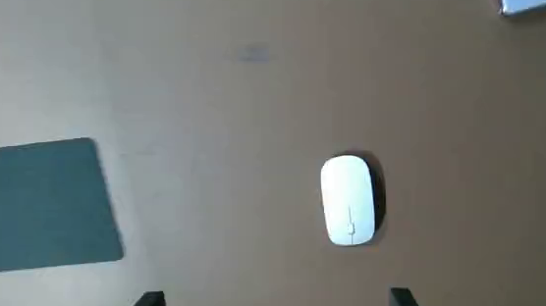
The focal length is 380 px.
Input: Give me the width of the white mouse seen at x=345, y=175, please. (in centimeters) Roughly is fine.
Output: Around 6 cm
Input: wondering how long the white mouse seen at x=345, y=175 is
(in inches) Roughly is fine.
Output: Around 4 in
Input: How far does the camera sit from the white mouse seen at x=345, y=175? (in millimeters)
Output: Around 448 mm
